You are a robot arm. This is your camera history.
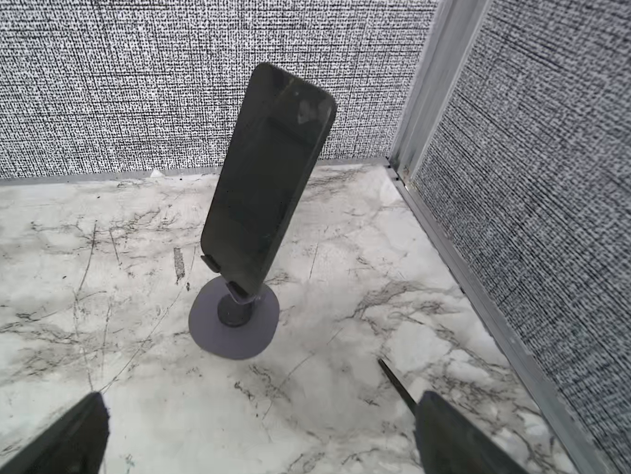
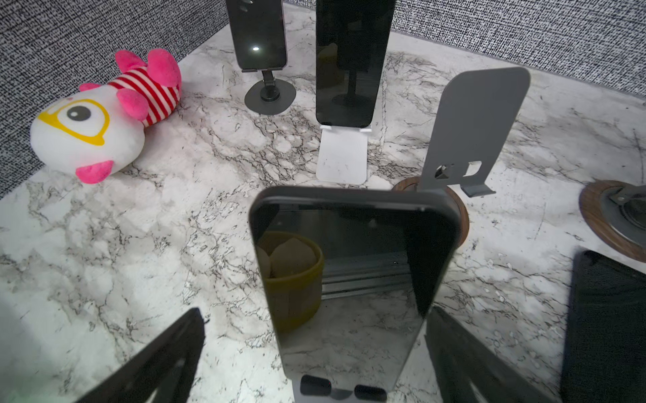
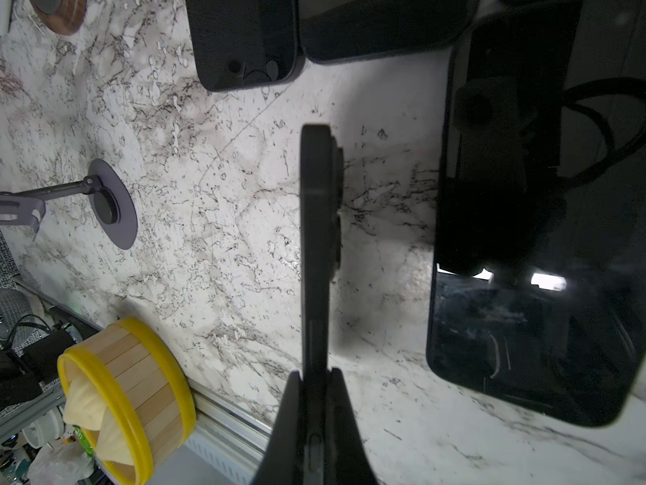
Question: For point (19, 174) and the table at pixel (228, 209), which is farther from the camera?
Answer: point (19, 174)

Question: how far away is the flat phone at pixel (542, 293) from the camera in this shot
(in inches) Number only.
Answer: 4.4

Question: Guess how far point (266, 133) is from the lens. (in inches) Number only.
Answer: 6.0

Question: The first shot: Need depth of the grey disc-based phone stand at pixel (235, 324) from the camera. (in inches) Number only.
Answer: 10.8

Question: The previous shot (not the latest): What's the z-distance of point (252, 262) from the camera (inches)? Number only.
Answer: 10.0

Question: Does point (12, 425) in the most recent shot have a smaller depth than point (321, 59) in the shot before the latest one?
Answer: no

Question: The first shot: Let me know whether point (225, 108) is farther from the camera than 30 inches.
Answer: no

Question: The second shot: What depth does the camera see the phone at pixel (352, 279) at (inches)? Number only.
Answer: 3.4

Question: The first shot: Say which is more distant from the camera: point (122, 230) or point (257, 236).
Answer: point (122, 230)

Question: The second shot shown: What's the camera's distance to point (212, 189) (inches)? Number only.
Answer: 11.8

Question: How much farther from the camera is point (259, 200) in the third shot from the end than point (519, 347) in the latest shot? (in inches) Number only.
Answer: 3.6

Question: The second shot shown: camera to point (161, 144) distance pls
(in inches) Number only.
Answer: 13.5

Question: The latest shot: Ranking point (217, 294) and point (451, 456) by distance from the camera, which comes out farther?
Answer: point (217, 294)

